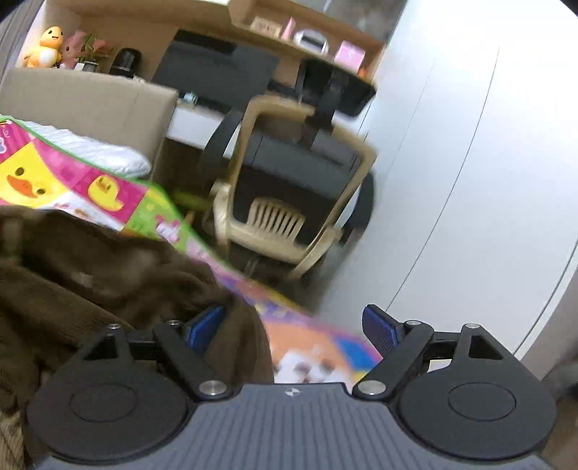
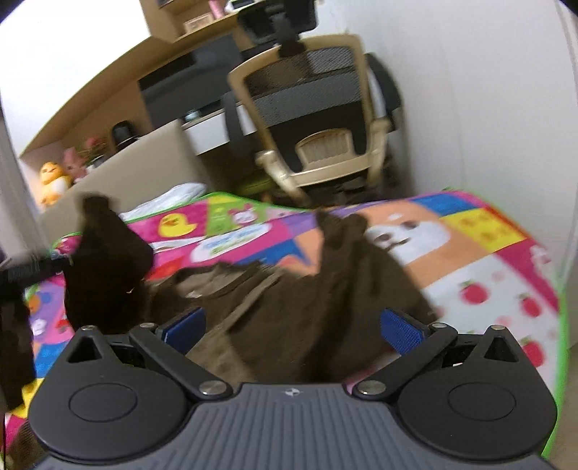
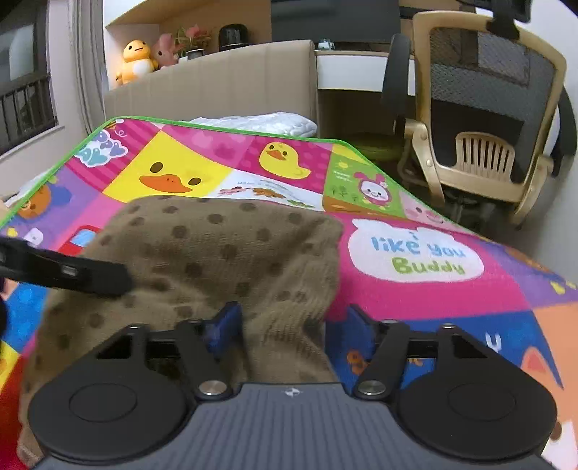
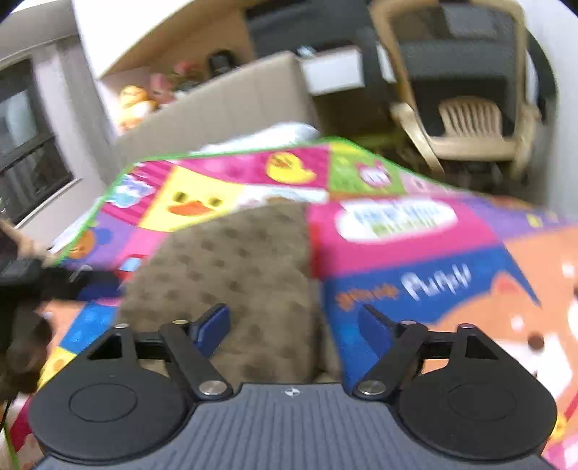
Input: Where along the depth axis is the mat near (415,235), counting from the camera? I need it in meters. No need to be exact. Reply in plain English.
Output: Close to 0.30 metres.
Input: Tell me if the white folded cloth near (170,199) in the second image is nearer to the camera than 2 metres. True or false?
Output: true
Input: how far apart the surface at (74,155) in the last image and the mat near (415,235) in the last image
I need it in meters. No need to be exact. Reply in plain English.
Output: It's about 2.65 metres.
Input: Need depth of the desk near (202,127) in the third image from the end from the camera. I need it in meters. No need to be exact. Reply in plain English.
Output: Maybe 1.20 metres.
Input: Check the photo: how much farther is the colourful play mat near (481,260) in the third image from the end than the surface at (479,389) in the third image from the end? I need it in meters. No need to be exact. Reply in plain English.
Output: 0.20 metres farther.
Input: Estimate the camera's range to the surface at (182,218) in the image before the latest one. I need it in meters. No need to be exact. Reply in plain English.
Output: I'd estimate 0.15 metres.
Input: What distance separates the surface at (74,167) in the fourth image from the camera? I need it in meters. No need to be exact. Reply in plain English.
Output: That's 1.74 metres.
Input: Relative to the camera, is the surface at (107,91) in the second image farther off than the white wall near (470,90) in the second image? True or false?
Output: true
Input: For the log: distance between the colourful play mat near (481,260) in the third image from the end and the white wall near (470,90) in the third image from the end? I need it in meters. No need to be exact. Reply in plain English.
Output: My estimate is 0.41 metres.
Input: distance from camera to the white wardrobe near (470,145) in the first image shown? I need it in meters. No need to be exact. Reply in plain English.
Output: It's roughly 0.53 metres from the lens.
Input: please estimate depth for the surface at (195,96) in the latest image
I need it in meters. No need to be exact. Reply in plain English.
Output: Depth: 1.21 metres.
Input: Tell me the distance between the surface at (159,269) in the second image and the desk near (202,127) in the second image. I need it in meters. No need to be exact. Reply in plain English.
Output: Estimated: 0.99 metres.
